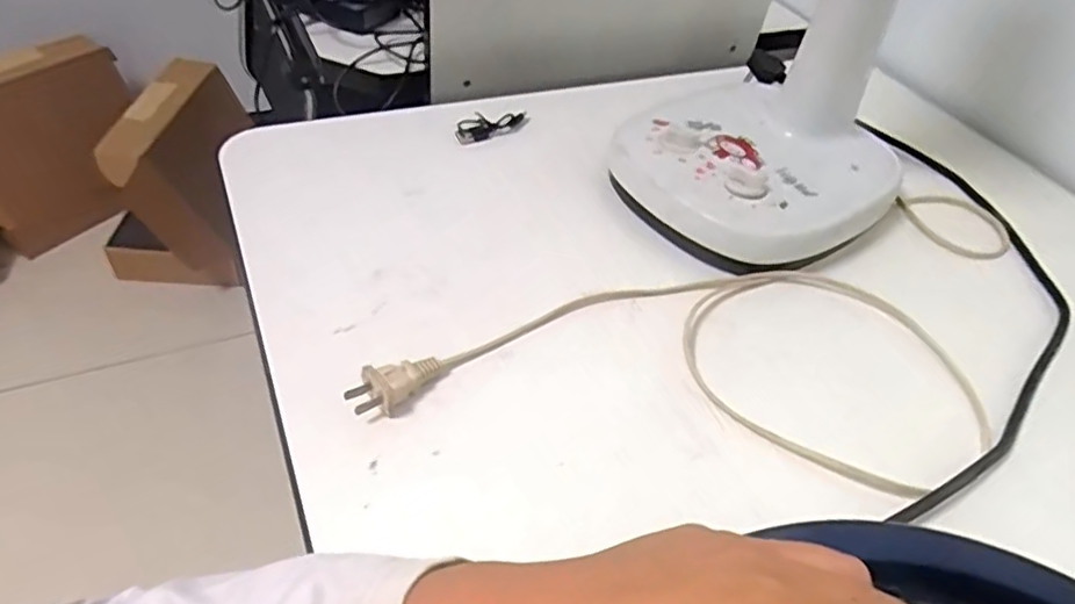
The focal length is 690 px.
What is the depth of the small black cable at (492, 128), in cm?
60.8
